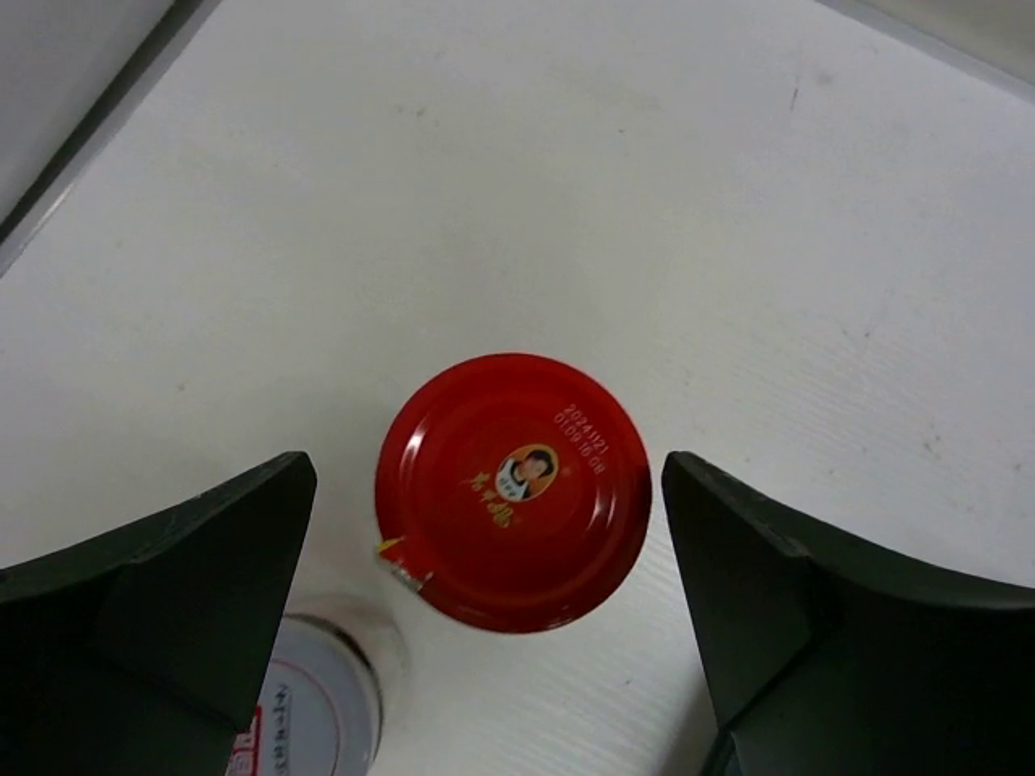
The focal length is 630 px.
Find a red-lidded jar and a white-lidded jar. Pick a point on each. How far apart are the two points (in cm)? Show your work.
Red-lidded jar: pixel (515, 490), depth: about 14.6 cm
White-lidded jar: pixel (316, 707), depth: about 17.0 cm
Gap across the image: about 8.3 cm
Depth gap = 17.0 - 14.6 = 2.4 cm
Total distance = sqrt(gap across the image^2 + depth gap^2) = sqrt(8.3^2 + 2.4^2) = 8.6 cm
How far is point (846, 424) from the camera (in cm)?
29.5
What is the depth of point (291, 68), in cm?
32.3
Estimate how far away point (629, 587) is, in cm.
27.4
